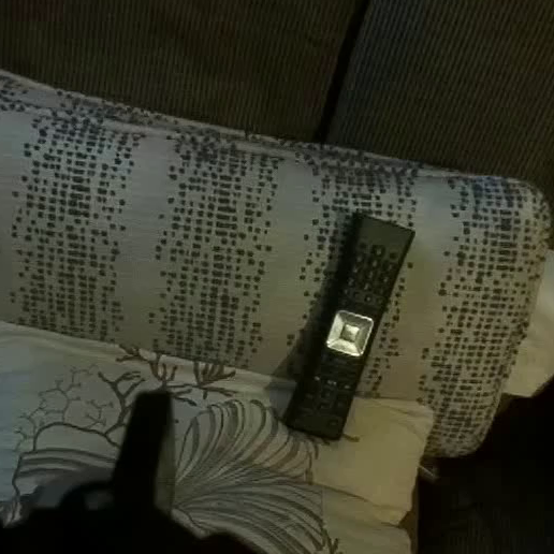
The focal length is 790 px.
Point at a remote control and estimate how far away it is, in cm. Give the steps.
Pixel: (338, 364)
Endpoints: (307, 433), (383, 220)
Size in pixels = sqrt((383 - 307)^2 + (433 - 220)^2) = 226 px
Actual size ≈ 18.9 cm
Depth = focal length * actual size / size in pixels = 790 * 18.9 / 226 = 66.1 cm
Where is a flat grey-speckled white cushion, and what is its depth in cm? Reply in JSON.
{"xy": [96, 227], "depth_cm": 64.2}
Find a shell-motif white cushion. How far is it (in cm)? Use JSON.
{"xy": [236, 461], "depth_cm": 66.1}
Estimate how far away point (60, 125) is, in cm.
65.2
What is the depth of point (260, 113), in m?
0.761
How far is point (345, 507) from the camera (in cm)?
67.2
